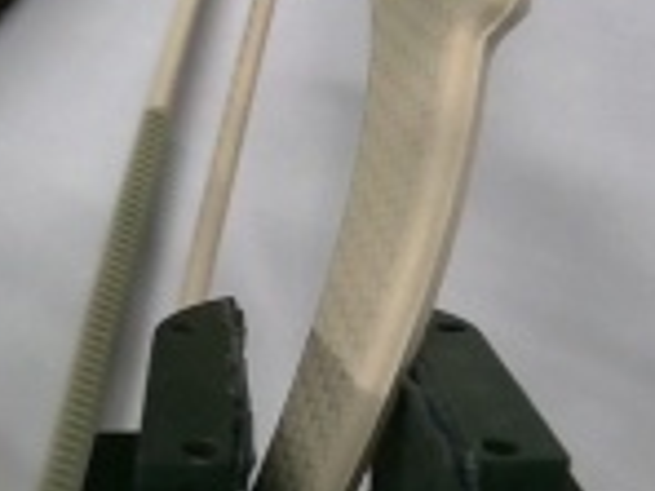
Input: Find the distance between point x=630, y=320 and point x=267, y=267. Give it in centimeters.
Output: 7.2 cm
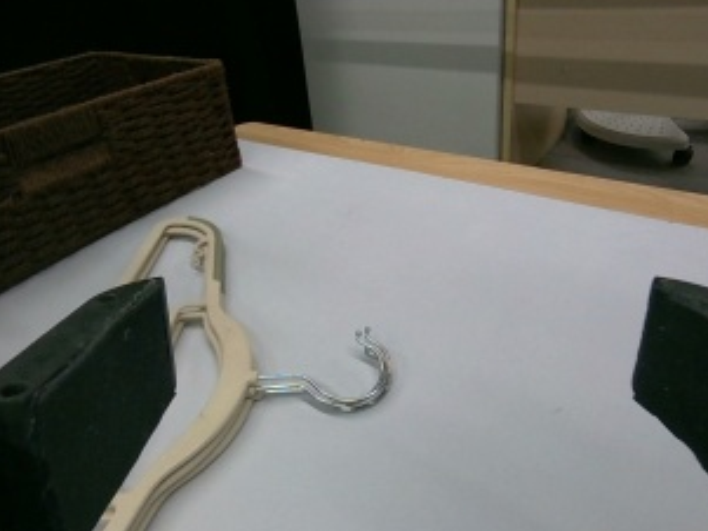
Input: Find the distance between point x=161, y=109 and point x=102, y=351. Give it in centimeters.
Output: 47.7 cm
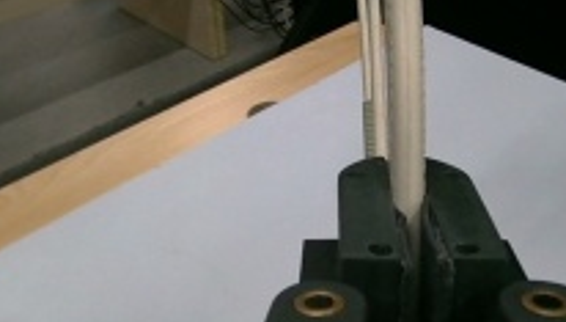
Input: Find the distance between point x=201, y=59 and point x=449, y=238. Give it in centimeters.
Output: 187.8 cm
